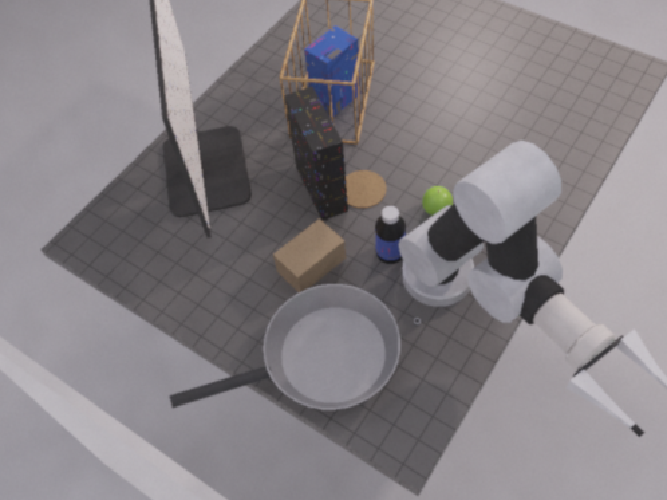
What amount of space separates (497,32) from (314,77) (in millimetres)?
497

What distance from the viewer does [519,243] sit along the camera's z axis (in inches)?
40.90

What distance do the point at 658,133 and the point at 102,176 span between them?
206.0cm

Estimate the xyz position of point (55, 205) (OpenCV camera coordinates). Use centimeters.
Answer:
(-99.8, -15.9, 264.3)

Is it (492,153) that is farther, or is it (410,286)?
(492,153)

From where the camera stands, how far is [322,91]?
5.168 ft

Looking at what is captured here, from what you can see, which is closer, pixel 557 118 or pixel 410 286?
pixel 410 286

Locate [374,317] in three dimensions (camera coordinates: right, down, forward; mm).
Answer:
(75, 122, 1325)

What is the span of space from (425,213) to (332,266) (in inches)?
8.79

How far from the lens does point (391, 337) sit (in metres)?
1.287

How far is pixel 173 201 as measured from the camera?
150.7cm

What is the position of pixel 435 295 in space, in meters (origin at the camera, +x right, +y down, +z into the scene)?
(0.187, 0.083, 1.318)

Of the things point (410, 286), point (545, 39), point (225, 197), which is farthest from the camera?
point (545, 39)

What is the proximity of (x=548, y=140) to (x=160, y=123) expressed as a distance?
1731 millimetres

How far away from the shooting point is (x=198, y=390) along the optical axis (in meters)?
1.215

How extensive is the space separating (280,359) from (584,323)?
1.733 feet

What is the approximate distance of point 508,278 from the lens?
3.608ft

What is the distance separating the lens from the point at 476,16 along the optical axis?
1.773 metres

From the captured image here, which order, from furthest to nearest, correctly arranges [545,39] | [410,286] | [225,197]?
[545,39] → [225,197] → [410,286]

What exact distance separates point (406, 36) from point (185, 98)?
626mm

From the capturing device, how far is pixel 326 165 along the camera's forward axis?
1333mm

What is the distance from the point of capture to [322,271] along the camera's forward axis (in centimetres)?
137.8
